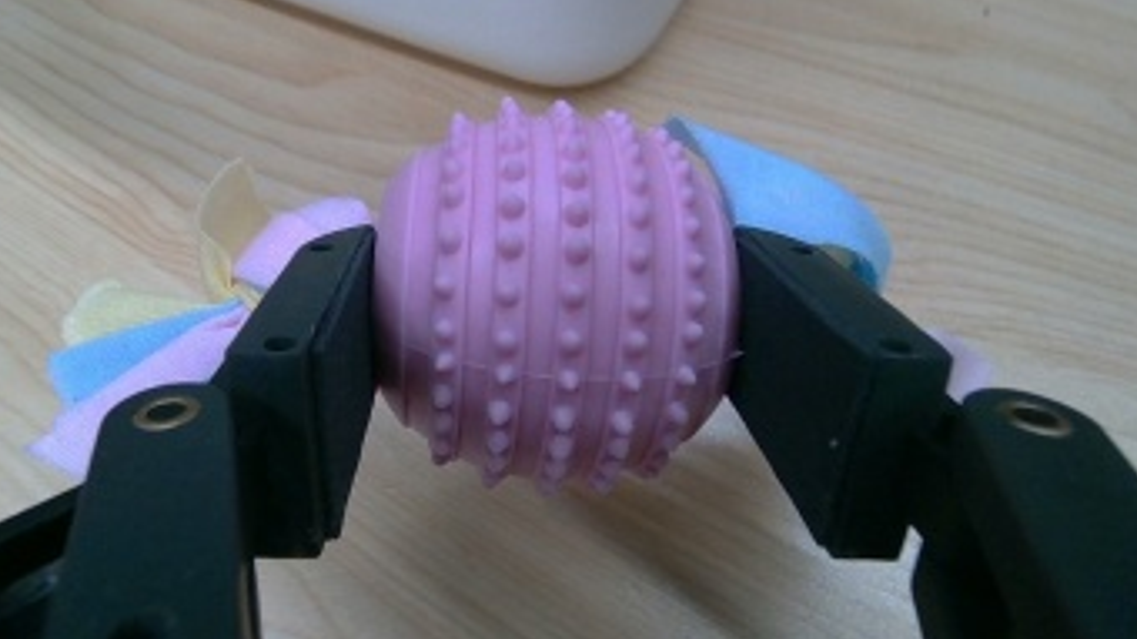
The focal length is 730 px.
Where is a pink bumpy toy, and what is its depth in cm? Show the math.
Position in the image: (556, 252)
Edge pixels: (378, 285), (735, 306)
Size in the image = sqrt((735 - 378)^2 + (306 - 285)^2) = 358 px
Real size: about 4.6 cm
Depth = focal length * real size / size in the image = 730 * 4.6 / 358 = 9.4 cm
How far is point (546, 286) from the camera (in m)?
0.088
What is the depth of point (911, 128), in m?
0.208
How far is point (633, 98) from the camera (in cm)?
21.9
